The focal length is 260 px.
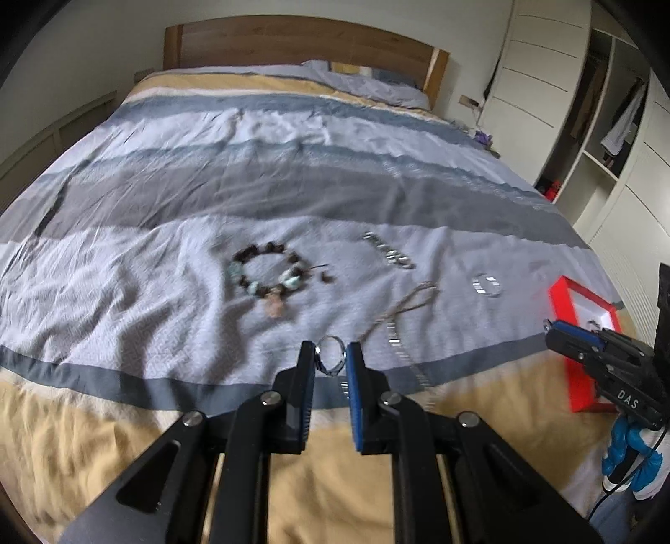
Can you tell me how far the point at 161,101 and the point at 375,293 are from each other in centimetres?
111.1

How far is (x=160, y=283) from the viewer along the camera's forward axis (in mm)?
193

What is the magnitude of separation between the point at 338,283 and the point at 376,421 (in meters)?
0.166

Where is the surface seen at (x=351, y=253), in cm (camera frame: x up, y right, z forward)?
(2.9, 2.0, 26.1)

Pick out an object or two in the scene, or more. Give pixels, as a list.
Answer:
- box [565,301]
- beaded bracelet [268,274]
- wooden headboard [293,46]
- silver link bracelet [390,251]
- silver ring [331,356]

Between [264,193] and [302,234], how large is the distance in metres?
0.092

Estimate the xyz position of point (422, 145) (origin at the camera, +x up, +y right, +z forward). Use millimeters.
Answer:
(378, 252, 612)

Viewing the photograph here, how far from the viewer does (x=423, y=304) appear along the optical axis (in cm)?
23.5

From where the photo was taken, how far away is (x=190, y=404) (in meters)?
0.139

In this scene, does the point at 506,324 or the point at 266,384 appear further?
the point at 506,324

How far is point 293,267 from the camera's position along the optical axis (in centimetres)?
23.1

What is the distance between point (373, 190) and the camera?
0.363 m

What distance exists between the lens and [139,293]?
18.0cm

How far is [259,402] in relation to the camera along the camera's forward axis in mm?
74

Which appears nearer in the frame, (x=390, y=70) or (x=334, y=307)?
(x=334, y=307)

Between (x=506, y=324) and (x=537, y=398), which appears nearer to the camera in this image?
(x=537, y=398)

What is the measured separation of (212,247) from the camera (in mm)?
227

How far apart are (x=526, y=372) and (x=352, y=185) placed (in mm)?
335
